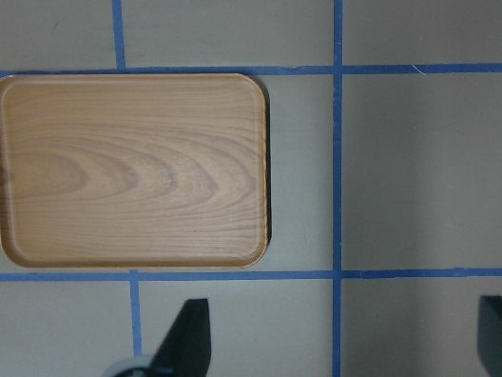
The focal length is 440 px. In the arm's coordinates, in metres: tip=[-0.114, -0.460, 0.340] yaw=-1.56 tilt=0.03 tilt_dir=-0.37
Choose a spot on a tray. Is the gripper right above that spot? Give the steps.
Tray: pixel (131, 171)
Spot straight below the gripper: (316, 175)
Error right in the image ≈ -0.213 m
Error up in the image ≈ 0.008 m
Image right, in the arm's axes = (cos(yaw), sin(yaw)) = (cos(-1.56), sin(-1.56)) = (0.011, -1.000)
Image up, in the arm's axes = (-sin(yaw), cos(yaw)) = (1.000, 0.011)
Move = error right × image right + error up × image up = -0.213 × (0.011, -1.000) + 0.008 × (1.000, 0.011) = (0.006, 0.213) m
Goal = tip + move = (-0.114, -0.460) + (0.006, 0.213) = (-0.108, -0.247) m
Distance to move = √(0.006² + 0.213²) = 0.213 m
Lined up (within 0.02 m)? 0.213 ≥ 0.02, so no
